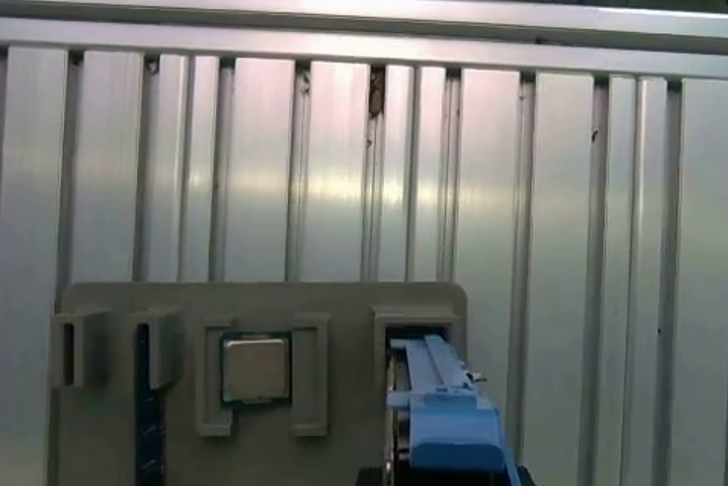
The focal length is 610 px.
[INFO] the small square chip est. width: 1.3 in
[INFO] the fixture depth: 12.1 in
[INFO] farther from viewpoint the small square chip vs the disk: The small square chip
